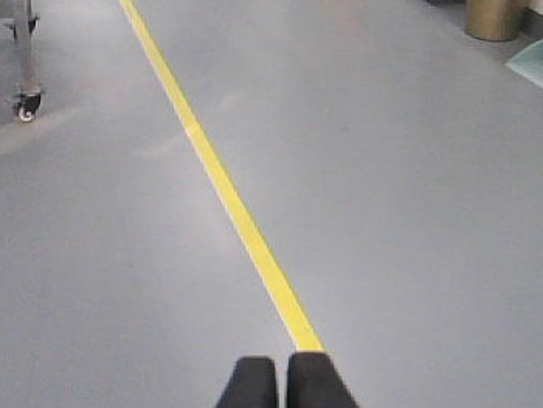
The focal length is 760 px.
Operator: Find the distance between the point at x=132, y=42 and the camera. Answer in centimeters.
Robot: 307.2 cm.
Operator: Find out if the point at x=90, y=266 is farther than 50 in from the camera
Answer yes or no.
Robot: Yes.
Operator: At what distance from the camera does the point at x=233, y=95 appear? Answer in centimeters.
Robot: 269.0 cm.
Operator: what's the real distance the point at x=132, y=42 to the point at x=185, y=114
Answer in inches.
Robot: 27.4 in.
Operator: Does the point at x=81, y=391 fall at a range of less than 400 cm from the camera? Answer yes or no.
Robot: Yes.
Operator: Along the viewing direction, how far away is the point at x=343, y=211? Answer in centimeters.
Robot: 205.9 cm.
